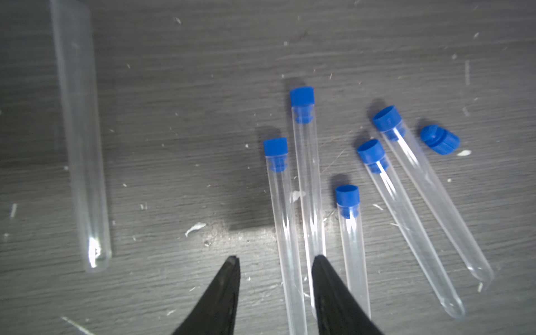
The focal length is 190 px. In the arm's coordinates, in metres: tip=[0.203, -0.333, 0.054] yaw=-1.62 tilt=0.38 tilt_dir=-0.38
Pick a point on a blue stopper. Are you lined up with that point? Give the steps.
Blue stopper: pixel (442, 141)
Spot straight below the gripper: (263, 230)
Error right in the picture ≈ 0.123 m
Error up in the picture ≈ 0.059 m
Picture right, in the arm's axes = (cos(yaw), sin(yaw)) = (cos(-1.62), sin(-1.62)) = (-0.049, -0.999)
Picture up, in the arm's axes = (-sin(yaw), cos(yaw)) = (0.999, -0.049)
Move = error right × picture right + error up × picture up = 0.123 × (-0.049, -0.999) + 0.059 × (0.999, -0.049) = (0.053, -0.126) m
Goal = tip + move = (0.203, -0.333) + (0.053, -0.126) = (0.256, -0.459) m
Distance to move = √(0.053² + (-0.126)²) = 0.137 m
Lined up (within 0.02 m)? 0.137 ≥ 0.02, so no
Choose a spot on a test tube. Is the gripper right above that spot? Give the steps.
Test tube: pixel (382, 172)
Spot straight below the gripper: (263, 230)
Error right in the picture ≈ 0.084 m
Error up in the picture ≈ 0.039 m
Picture right, in the arm's axes = (cos(yaw), sin(yaw)) = (cos(-1.62), sin(-1.62)) = (-0.049, -0.999)
Picture up, in the arm's axes = (-sin(yaw), cos(yaw)) = (0.999, -0.049)
Move = error right × picture right + error up × picture up = 0.084 × (-0.049, -0.999) + 0.039 × (0.999, -0.049) = (0.035, -0.086) m
Goal = tip + move = (0.203, -0.333) + (0.035, -0.086) = (0.238, -0.419) m
Distance to move = √(0.035² + (-0.086)²) = 0.093 m
Lined up (within 0.02 m)? 0.093 ≥ 0.02, so no
